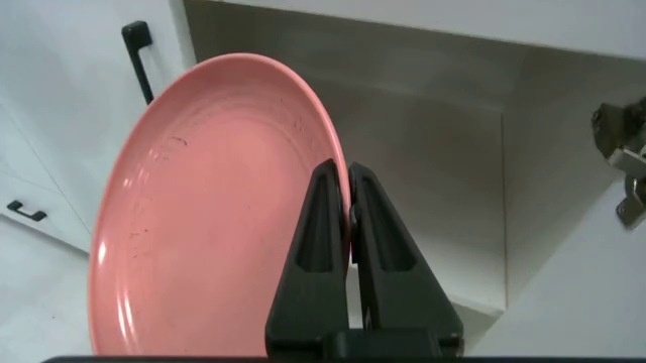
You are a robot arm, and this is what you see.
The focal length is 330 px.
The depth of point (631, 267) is 19.6 centimeters.
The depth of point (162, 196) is 17.9 centimeters.
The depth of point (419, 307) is 7.0 centimeters.
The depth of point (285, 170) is 14.3 centimeters.
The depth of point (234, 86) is 15.5 centimeters.
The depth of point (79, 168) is 53.7 centimeters.
